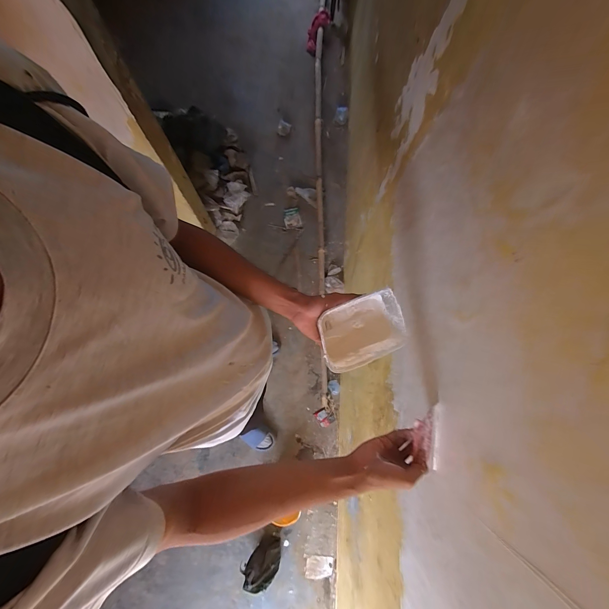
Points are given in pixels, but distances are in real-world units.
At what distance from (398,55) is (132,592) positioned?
7.945 ft

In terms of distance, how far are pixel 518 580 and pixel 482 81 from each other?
2.327 feet

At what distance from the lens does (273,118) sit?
168.6cm

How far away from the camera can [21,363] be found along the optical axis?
6.16 inches

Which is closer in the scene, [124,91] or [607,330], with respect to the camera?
[607,330]

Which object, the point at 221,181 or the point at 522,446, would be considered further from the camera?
the point at 221,181

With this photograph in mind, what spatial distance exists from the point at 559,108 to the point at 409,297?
42.5cm

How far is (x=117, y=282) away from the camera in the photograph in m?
0.218

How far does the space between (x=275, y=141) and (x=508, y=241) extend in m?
1.625

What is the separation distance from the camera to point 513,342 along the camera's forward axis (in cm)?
36.6

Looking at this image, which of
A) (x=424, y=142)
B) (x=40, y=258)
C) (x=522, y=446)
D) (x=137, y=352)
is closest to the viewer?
(x=40, y=258)

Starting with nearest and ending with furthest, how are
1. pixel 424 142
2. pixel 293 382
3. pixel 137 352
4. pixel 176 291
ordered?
1. pixel 137 352
2. pixel 176 291
3. pixel 424 142
4. pixel 293 382

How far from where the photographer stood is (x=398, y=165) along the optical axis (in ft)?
2.696

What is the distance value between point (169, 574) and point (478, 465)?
5.148 feet

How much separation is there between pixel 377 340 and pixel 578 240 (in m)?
0.339

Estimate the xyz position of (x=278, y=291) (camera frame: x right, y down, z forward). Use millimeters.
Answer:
(-47, -24, 524)

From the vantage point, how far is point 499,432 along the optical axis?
385 millimetres

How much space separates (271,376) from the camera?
150.1 cm

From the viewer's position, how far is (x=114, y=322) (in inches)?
8.45

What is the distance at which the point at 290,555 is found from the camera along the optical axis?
1.309 m

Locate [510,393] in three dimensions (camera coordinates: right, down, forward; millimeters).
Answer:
(266, 114, 371)

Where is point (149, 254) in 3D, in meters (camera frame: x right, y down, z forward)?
(-0.138, -0.045, 0.258)

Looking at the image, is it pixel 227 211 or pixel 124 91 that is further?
pixel 227 211
